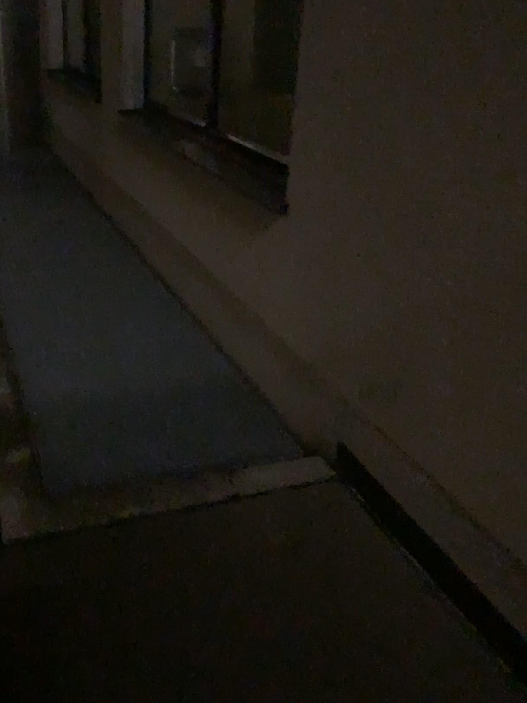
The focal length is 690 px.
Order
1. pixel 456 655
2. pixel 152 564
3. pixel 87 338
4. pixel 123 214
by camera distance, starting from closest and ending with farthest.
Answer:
pixel 456 655 → pixel 152 564 → pixel 87 338 → pixel 123 214

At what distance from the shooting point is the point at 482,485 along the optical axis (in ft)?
5.72

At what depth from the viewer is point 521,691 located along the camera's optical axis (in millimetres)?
1633

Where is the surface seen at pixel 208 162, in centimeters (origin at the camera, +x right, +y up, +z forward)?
(-27, 91, 332)

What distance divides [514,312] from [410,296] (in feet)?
1.33

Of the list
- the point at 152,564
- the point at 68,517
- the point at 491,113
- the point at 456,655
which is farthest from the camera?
the point at 68,517

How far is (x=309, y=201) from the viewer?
243cm

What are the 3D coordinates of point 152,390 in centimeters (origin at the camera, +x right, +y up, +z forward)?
(-46, -16, 286)

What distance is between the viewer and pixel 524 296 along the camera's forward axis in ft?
5.02

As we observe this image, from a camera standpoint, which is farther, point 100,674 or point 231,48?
point 231,48

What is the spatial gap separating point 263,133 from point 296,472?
2209 millimetres

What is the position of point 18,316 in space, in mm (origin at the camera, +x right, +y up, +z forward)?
(-1223, 179, 3465)

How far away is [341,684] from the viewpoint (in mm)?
1643

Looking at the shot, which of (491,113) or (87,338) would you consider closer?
(491,113)

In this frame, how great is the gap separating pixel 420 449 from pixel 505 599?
0.45 m

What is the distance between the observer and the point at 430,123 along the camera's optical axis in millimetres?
1761

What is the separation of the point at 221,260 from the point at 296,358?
0.84 meters

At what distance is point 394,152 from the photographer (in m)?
1.91

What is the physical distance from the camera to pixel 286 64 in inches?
142

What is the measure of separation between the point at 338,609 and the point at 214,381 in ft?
4.38

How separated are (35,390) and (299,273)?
3.84ft

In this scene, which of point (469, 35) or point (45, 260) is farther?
point (45, 260)

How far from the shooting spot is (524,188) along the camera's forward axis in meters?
1.49
